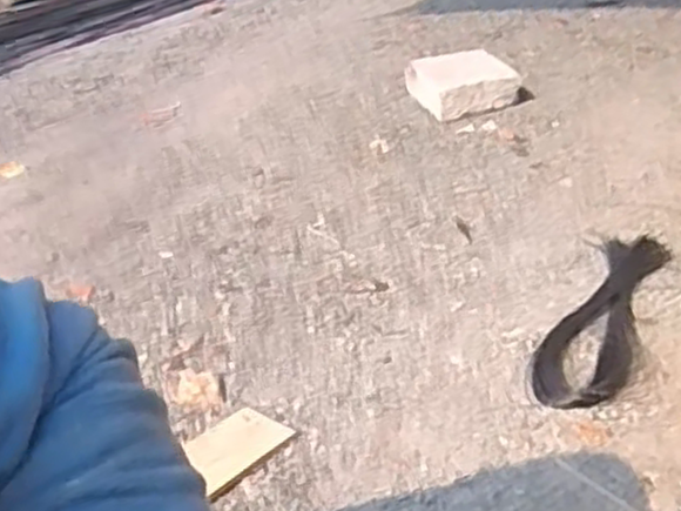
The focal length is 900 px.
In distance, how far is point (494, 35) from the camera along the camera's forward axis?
2.491 metres

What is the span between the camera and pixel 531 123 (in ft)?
6.069

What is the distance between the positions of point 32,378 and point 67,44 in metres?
2.672

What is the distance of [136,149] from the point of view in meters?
1.955

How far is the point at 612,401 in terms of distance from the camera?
3.463 feet

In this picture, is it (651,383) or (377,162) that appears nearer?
(651,383)

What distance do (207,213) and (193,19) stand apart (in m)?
1.442

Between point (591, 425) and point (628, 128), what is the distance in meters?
0.952

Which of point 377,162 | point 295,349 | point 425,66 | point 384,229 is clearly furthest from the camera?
point 425,66

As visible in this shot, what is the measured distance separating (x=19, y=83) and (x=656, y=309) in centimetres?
177.9

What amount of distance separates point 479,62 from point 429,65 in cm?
12.1

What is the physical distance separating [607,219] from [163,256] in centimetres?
72.0

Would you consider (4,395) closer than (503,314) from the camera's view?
Yes

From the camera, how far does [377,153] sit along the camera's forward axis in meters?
1.779

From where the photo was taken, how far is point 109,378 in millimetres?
291

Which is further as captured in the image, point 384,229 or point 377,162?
point 377,162

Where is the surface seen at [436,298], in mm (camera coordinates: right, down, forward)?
(135, 61, 1289)

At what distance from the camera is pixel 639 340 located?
1168 mm

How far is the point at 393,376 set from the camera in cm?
114.1

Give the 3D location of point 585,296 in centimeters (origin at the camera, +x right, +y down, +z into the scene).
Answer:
(33.0, 5.5, 123.9)

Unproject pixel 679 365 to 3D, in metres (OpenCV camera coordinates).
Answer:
(0.410, 0.133, 1.127)

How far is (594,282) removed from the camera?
126.6cm

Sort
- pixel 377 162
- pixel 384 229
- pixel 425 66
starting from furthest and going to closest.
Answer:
pixel 425 66
pixel 377 162
pixel 384 229
